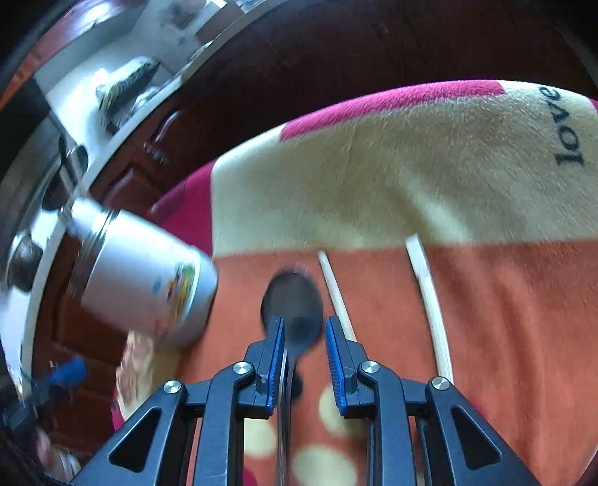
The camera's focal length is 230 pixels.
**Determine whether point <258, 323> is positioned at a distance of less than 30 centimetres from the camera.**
Yes

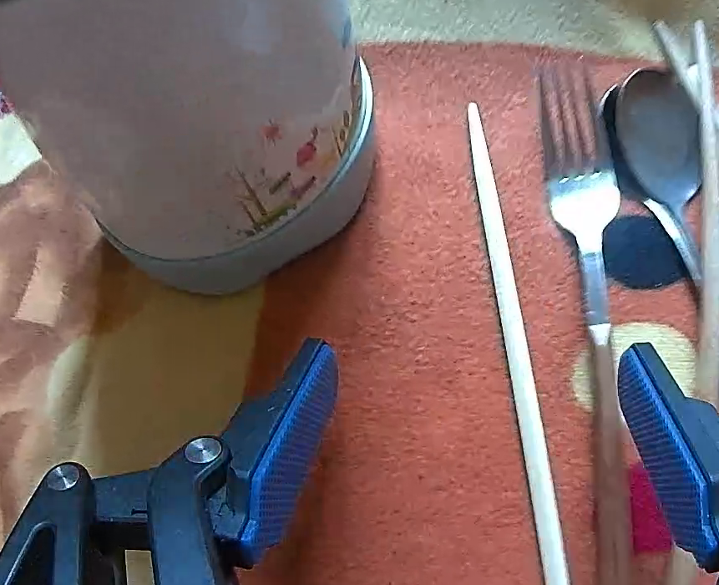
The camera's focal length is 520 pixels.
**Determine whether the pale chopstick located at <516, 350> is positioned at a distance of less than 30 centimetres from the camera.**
Yes

